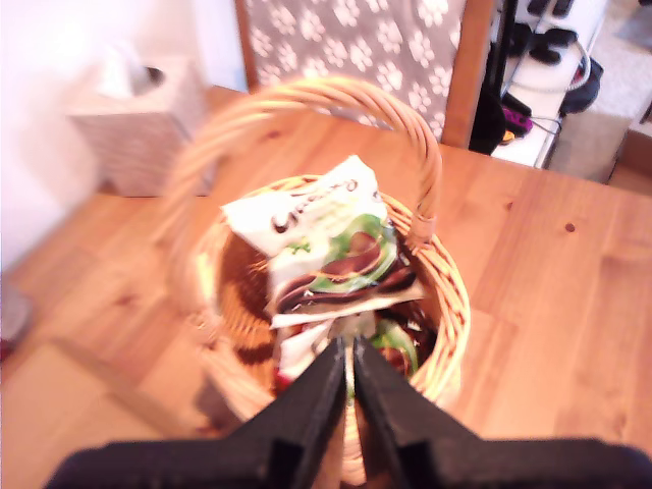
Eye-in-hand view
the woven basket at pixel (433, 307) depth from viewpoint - 0.319 metres
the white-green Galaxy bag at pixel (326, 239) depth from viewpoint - 0.327 metres
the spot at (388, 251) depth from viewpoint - 0.314 metres
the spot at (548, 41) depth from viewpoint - 1.125 metres
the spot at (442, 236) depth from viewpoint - 0.484 metres
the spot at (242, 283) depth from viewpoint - 0.361 metres
